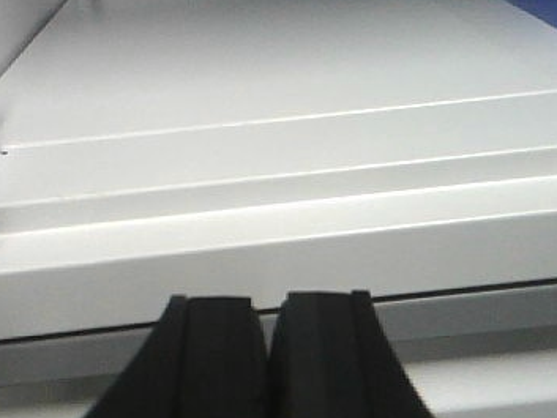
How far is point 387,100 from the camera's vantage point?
31.6cm

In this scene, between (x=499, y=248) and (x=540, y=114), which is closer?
(x=499, y=248)

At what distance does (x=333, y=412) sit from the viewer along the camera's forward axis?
8.4 cm

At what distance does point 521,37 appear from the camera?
378mm

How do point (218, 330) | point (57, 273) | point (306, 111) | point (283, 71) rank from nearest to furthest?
point (218, 330), point (57, 273), point (306, 111), point (283, 71)

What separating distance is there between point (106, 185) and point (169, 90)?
10.4cm

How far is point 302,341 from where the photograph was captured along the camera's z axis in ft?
0.324

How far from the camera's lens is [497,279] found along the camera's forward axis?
0.796ft

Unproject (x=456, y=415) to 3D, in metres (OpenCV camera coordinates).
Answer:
(0.057, 0.066, 0.257)

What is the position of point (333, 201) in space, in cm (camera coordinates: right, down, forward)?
(1.8, -0.3, 25.2)

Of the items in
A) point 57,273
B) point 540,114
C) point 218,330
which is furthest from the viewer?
point 540,114

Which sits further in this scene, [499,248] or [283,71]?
[283,71]

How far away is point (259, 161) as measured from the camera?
0.888ft

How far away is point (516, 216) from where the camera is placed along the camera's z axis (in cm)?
23.5

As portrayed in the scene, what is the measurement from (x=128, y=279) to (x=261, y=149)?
0.074 metres

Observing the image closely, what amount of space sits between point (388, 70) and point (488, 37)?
6.5cm

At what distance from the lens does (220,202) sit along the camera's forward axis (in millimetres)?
255

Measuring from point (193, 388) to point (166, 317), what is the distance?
0.019 meters

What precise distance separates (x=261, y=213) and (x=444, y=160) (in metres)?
0.063

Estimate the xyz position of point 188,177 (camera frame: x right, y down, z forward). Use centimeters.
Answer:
(-3.0, -1.1, 26.2)

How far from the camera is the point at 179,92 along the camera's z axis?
353mm

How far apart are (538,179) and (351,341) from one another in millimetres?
173

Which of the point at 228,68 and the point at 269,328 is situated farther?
the point at 228,68
